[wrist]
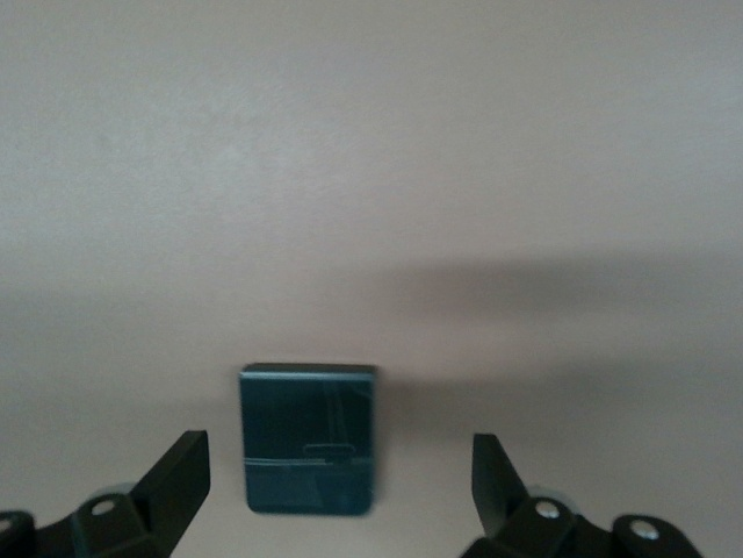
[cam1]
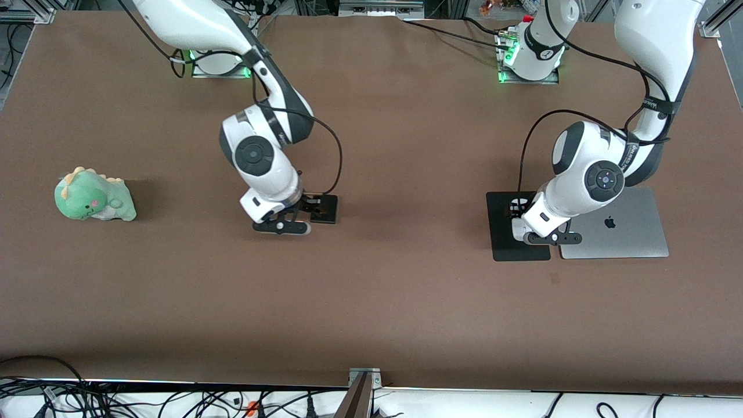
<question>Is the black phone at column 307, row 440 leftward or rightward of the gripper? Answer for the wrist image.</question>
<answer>left</answer>
